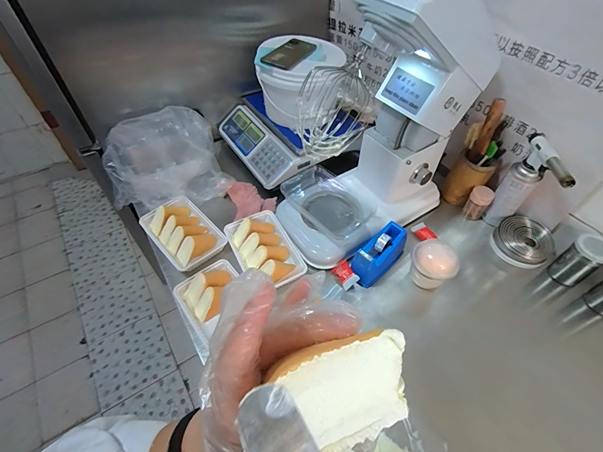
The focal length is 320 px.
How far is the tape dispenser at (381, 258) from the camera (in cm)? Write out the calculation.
Endpoints: (357, 275), (405, 228)
Real span ≈ 14.8 cm
Span in the image = √((405 - 357)² + (275 - 228)²) = 67 px
Depth = focal length × real span / span in the image = 320 × 14.8 / 67 = 70.7 cm
